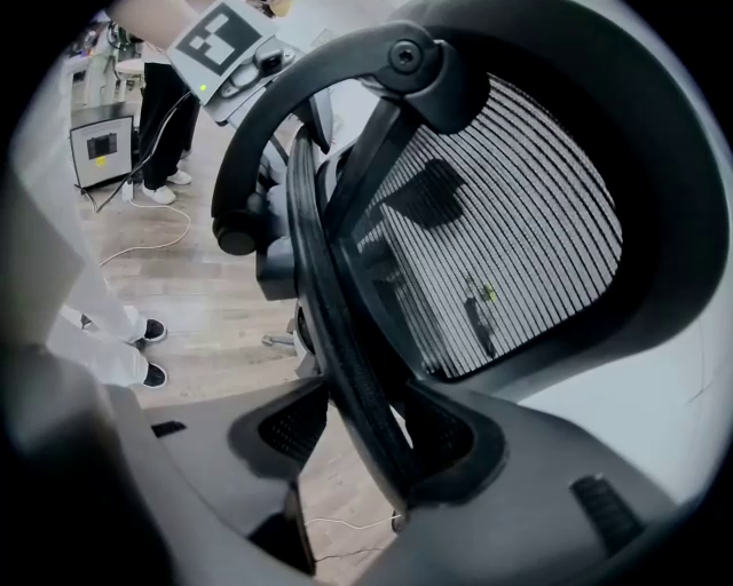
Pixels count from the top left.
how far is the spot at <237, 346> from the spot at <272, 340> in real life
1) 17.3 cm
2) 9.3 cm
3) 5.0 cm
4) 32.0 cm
1

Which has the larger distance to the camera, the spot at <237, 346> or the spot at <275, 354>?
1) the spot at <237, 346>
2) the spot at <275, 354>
2

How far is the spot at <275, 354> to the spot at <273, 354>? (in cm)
1.2 cm

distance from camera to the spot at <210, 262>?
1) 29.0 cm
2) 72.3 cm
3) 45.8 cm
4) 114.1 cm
2

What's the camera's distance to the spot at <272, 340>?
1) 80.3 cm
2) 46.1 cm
1

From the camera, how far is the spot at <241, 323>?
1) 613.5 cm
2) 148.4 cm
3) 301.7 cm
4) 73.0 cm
4

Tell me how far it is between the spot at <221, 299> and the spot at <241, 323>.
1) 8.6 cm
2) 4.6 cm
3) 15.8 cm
3

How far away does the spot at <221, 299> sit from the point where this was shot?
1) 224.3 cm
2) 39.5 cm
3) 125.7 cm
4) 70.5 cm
4

